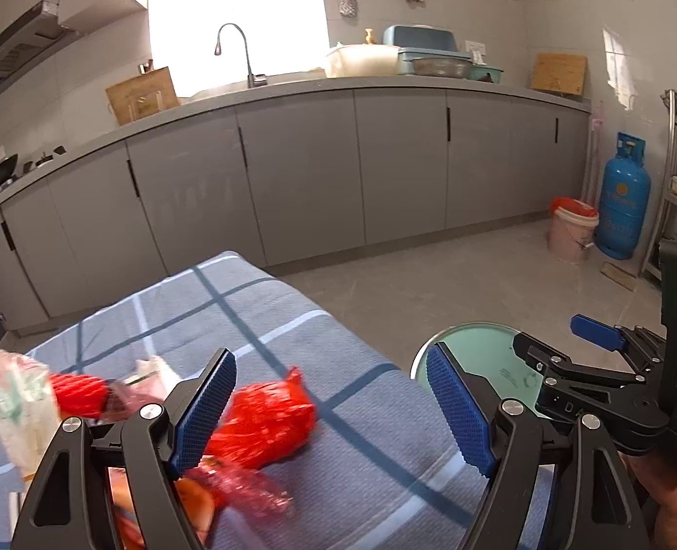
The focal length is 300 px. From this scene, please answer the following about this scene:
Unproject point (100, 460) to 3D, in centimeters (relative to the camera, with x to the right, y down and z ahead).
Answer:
(-6.9, 5.5, 5.5)

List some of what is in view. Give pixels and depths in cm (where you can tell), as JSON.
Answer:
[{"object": "red bag", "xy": [263, 419], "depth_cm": 18.0}, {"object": "basin", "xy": [479, 346], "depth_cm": 43.1}, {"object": "clear reddish film", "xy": [239, 488]}, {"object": "checked cloth", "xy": [357, 463], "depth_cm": 18.2}, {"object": "pale wrapper", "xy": [18, 410]}]

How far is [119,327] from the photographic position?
319 mm

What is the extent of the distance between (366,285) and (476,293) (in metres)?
0.436

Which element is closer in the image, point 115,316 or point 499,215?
point 115,316

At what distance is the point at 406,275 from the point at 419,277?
2.09 inches

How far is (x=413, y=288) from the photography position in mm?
1149

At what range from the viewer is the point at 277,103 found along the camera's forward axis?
2.991 feet

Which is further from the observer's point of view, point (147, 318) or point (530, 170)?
point (530, 170)

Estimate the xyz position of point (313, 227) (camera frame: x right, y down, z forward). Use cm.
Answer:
(-9.8, -18.9, 119.6)

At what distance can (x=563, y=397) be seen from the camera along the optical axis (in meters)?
0.115

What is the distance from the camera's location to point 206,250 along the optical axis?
1.117 meters

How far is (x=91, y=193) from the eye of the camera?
84.7 centimetres

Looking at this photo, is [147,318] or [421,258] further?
[421,258]

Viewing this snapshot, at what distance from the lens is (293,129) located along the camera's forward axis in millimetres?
974

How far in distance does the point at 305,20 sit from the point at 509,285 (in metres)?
1.621

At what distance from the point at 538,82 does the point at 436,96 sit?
1.279 m

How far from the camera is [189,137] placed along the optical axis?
88.2 cm
